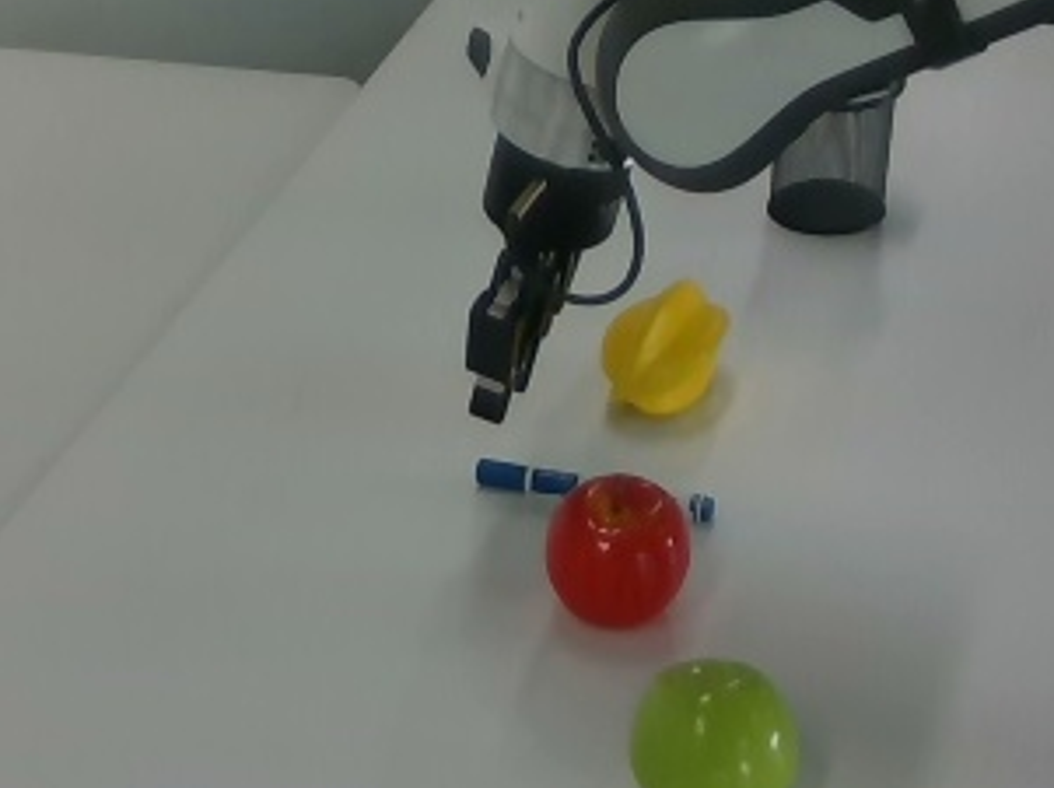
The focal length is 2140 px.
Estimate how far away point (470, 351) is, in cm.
117.2
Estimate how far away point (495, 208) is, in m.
1.144
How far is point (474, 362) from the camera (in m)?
1.182
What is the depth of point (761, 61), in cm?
92.9
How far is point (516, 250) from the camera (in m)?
1.144
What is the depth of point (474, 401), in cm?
121.8
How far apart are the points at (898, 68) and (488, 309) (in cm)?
28.7
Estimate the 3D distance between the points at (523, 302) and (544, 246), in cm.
4.0
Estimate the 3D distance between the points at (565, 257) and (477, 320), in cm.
7.7
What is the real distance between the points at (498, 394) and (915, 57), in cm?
35.7
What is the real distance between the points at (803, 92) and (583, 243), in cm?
22.2
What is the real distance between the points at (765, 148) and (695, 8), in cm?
7.0
